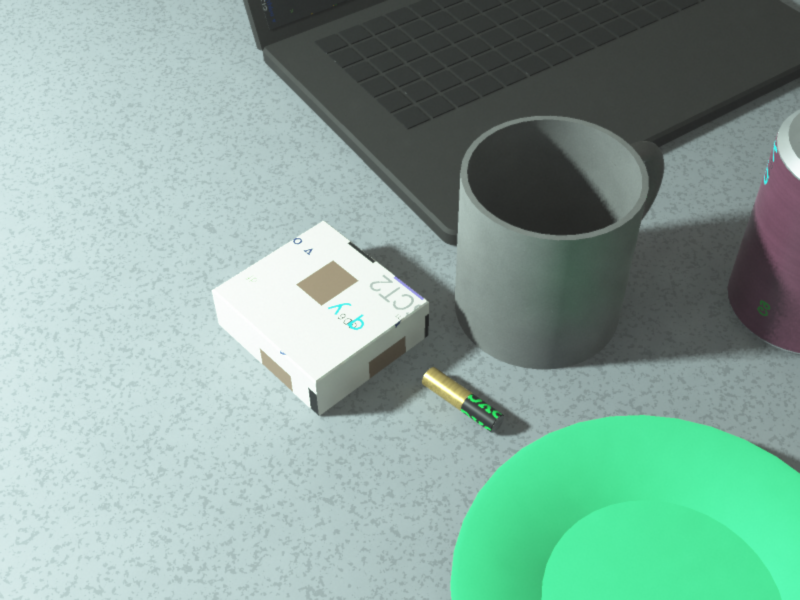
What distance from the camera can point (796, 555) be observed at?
447 mm

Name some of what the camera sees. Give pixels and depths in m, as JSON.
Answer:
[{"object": "box", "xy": [322, 315], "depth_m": 0.516}, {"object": "battery", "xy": [463, 399], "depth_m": 0.503}]

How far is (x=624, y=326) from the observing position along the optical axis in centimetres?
54.6

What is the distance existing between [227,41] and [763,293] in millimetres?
403

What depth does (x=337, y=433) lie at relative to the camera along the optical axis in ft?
1.647

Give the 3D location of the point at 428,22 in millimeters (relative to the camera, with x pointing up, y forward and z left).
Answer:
(189, 712, -19)

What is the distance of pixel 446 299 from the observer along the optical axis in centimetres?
55.9

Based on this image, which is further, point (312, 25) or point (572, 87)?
point (312, 25)

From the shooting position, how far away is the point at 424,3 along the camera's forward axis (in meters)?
0.727

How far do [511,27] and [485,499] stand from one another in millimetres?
369

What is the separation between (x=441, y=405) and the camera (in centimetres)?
51.3

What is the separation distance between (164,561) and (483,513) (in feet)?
0.464

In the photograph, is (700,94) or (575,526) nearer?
(575,526)

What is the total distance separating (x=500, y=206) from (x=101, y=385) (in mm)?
224

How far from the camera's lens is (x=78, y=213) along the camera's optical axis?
606 millimetres

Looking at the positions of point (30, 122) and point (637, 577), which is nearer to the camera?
point (637, 577)

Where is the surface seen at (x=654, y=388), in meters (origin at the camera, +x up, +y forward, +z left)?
(-0.044, 0.518, -0.126)

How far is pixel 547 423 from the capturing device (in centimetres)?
50.5
